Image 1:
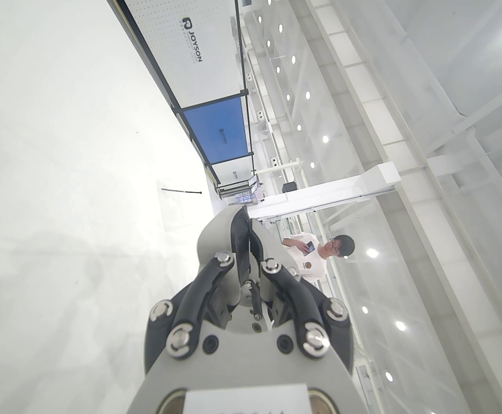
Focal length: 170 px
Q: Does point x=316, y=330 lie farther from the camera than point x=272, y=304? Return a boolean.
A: false
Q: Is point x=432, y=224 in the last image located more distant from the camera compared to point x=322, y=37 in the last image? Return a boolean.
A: false
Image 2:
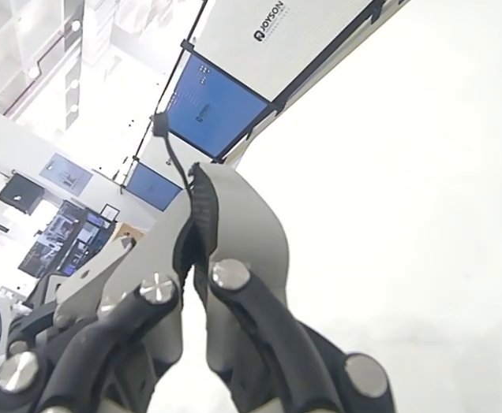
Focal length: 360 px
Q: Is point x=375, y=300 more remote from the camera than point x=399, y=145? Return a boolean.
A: false
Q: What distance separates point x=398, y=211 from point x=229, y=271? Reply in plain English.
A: Around 195 mm.
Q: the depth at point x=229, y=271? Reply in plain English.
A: Roughly 89 mm from the viewpoint.
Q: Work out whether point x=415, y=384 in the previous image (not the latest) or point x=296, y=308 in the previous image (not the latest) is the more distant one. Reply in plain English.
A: Point x=415, y=384 in the previous image (not the latest) is deeper.
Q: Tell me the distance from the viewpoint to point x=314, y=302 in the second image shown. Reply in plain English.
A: 278 mm, roughly.
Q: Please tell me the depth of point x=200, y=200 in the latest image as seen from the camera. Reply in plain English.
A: Approximately 116 mm.
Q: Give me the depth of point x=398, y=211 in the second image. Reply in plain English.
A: Roughly 252 mm.
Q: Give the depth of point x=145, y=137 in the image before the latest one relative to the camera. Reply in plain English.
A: The camera is 297 mm from point x=145, y=137 in the image before the latest one.
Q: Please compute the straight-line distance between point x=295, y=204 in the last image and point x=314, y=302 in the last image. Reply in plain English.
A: Straight line: 145 mm.
